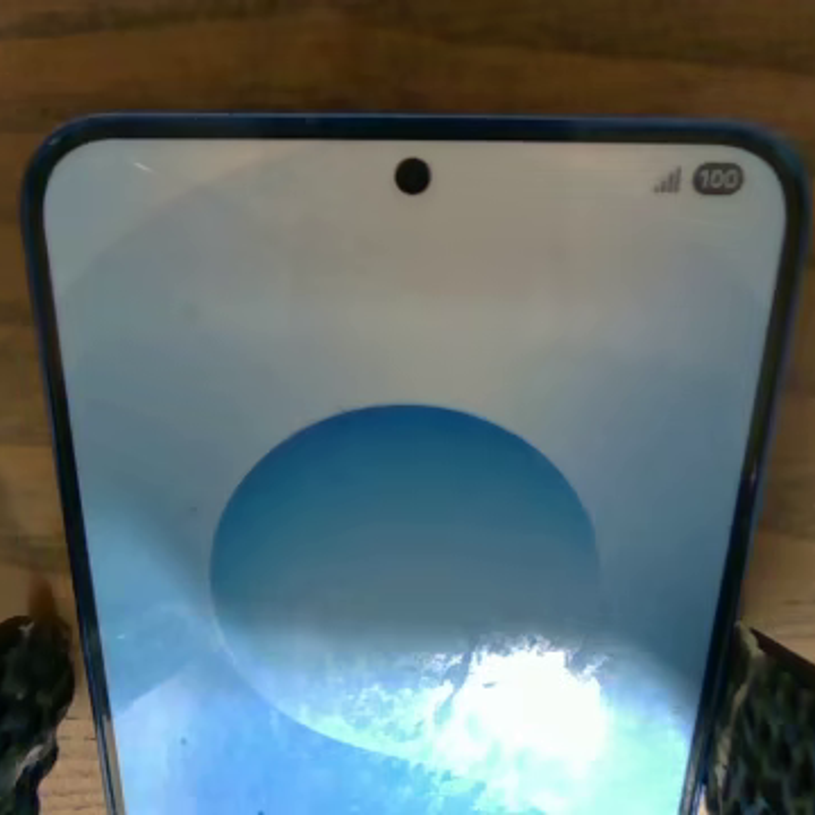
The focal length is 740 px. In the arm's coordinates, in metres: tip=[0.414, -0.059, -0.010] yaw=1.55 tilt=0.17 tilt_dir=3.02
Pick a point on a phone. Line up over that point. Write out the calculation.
Phone: pixel (410, 327)
Going straight down, the gripper lands at: (376, 668)
Offset right in the image ~ 0.003 m
Offset up in the image ~ 0.046 m
Image right, in the arm's axes = (cos(yaw), sin(yaw)) = (cos(1.55), sin(1.55)) = (0.021, 1.000)
Image up, in the arm's axes = (-sin(yaw), cos(yaw)) = (-1.000, 0.021)
Move = offset right * image right + offset up * image up = 0.003 * (0.021, 1.000) + 0.046 * (-1.000, 0.021) = (-0.046, 0.004) m
Goal = tip + move = (0.414, -0.059) + (-0.046, 0.004) = (0.368, -0.055) m
Length of the move = sqrt((-0.046)**2 + 0.004**2) = 0.046 m
Lined up already (within 0.02 m)? 0.046 >= 0.02, so no
